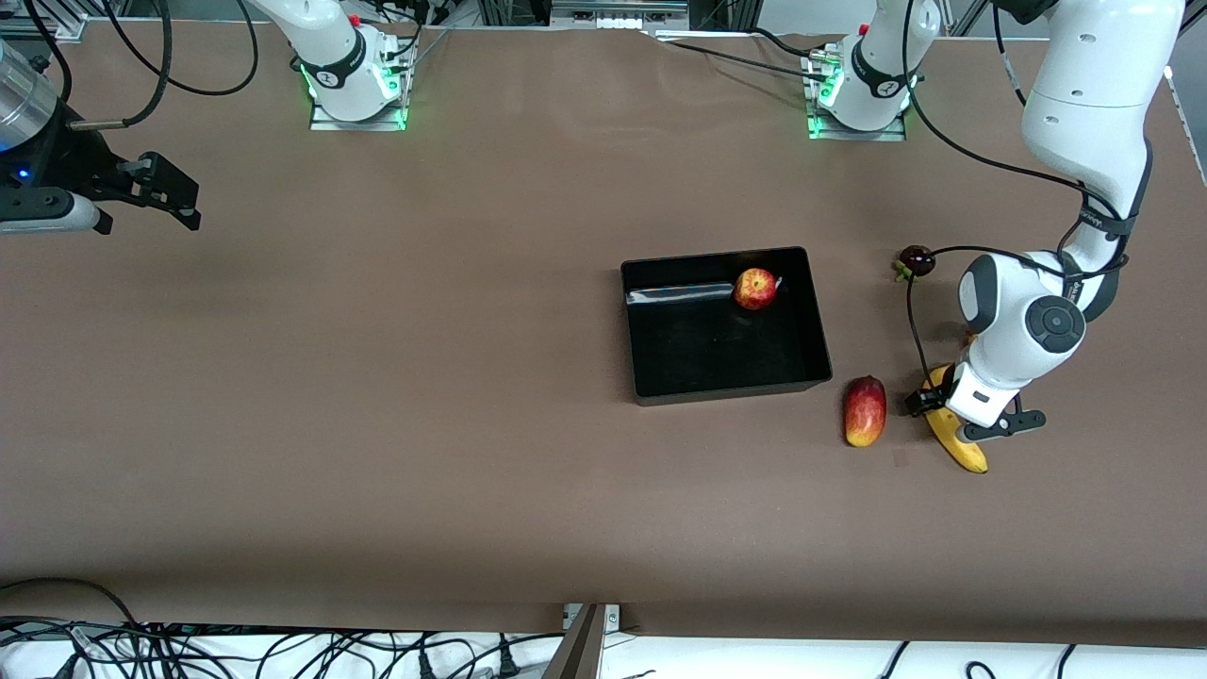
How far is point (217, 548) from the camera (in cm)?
99.7
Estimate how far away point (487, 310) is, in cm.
113.4
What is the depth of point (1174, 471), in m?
1.033
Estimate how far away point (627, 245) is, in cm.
117.3
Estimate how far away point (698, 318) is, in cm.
112.3
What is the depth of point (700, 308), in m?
1.130
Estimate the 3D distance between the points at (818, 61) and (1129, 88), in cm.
75.5
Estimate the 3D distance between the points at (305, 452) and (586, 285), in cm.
56.7
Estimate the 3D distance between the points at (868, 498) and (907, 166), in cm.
66.8
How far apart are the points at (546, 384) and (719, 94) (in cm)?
70.6
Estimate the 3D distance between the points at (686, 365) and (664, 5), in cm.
165.1
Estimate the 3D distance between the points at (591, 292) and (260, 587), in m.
0.728
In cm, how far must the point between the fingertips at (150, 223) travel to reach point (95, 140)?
13.3
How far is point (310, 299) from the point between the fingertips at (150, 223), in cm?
48.3
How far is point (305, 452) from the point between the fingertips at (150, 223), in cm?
50.0
